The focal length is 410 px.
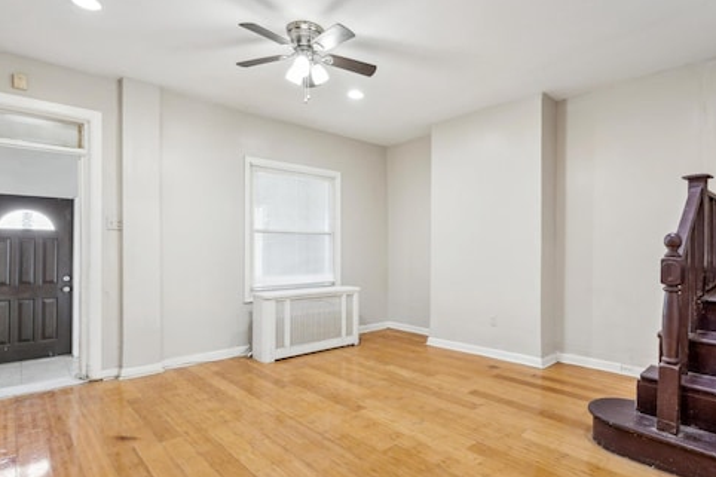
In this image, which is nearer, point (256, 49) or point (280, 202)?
point (256, 49)

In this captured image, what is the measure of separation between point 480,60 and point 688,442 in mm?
3157

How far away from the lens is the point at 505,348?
4.48m

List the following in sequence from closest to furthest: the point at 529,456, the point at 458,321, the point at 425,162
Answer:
the point at 529,456
the point at 458,321
the point at 425,162

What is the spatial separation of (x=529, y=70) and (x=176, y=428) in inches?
165

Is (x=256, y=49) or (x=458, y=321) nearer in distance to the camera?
(x=256, y=49)

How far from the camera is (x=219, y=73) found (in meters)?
4.02

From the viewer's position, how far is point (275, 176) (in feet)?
17.8

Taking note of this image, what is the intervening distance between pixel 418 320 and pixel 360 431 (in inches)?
137

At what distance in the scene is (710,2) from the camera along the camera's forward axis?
8.77 ft

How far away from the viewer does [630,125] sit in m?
3.94

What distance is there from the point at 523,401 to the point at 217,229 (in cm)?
368

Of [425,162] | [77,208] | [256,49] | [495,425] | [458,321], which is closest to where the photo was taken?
[495,425]

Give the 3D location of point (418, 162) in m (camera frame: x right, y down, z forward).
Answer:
(0.93, -1.15, 6.21)

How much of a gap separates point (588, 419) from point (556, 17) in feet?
9.57

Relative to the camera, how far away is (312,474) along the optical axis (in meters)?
2.24

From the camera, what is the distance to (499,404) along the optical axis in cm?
317

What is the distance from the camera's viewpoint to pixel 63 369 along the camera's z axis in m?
4.52

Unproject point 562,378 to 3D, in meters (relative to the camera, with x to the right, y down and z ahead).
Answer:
(1.98, 1.35, 3.80)

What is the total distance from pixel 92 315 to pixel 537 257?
4.46 metres

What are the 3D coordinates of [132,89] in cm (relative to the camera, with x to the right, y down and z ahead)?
(-221, -146, 419)

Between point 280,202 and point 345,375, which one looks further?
point 280,202

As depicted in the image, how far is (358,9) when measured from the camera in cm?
292
